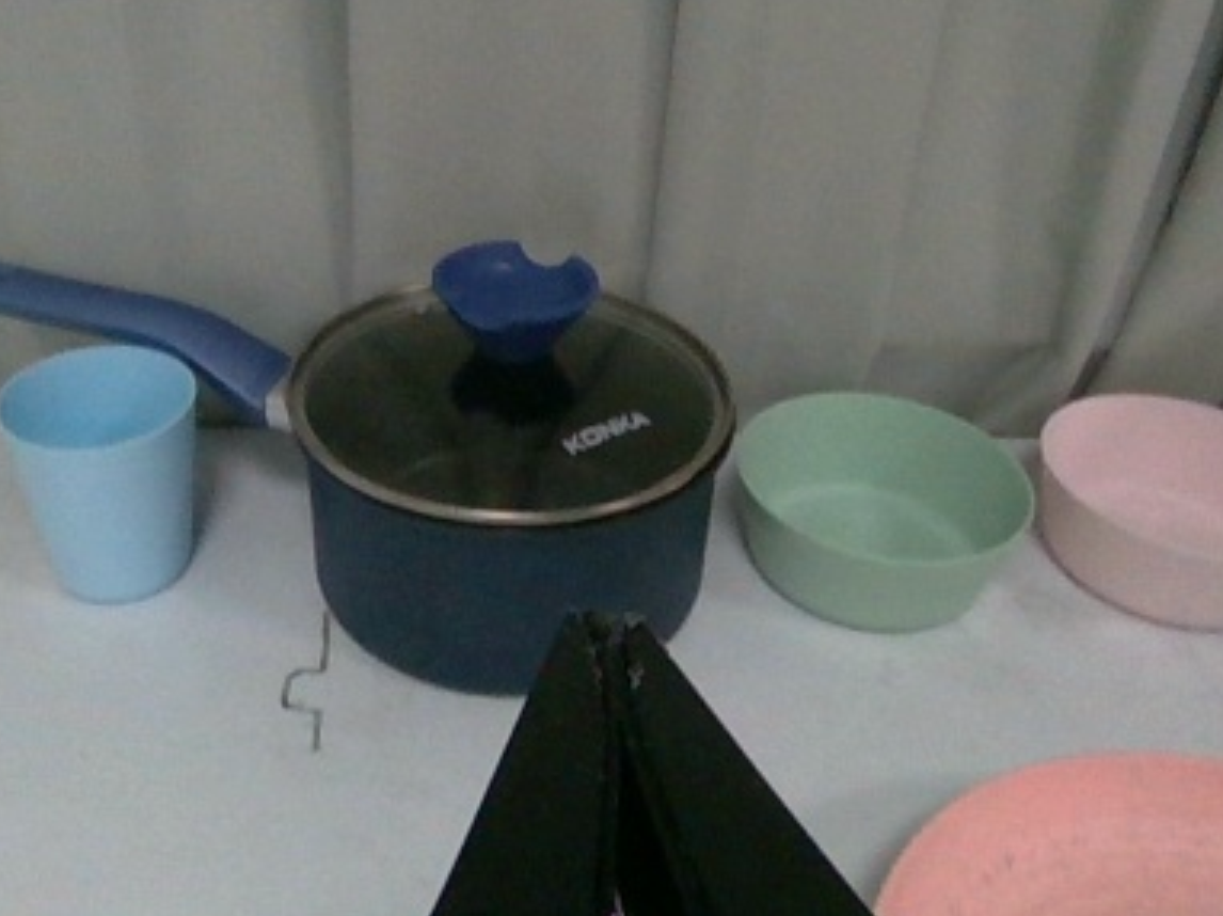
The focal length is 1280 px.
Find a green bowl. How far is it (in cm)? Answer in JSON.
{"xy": [885, 504], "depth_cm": 57.0}
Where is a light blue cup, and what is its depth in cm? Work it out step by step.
Location: (100, 417)
Edges: (94, 347), (94, 600)
Span in the image = 600 - 347 = 253 px
Real span: about 10.2 cm
Depth = focal length * real span / span in the image = 1280 * 10.2 / 253 = 51.6 cm
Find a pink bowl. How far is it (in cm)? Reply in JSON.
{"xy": [1189, 514], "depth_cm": 56.8}
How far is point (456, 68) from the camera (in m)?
0.493
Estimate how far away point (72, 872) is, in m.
0.406
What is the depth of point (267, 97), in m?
0.505
